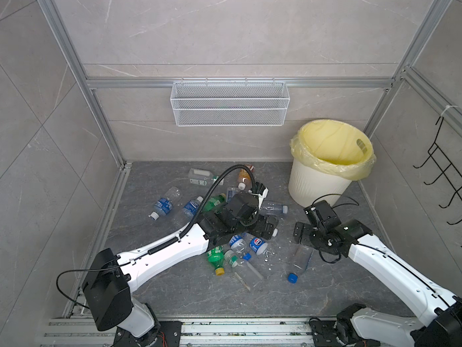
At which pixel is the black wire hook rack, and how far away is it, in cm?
(449, 178), 73.8 cm
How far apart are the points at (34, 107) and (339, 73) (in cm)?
103.6
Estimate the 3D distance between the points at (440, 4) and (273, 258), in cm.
96.7
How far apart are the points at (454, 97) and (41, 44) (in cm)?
127.5
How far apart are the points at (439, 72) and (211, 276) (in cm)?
101.2
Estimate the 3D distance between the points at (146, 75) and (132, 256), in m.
0.736
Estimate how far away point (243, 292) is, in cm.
83.3
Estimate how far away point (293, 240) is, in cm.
76.1
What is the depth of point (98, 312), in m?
0.429
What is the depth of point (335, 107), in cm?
103.9
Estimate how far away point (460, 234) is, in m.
0.709
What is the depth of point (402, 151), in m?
0.937
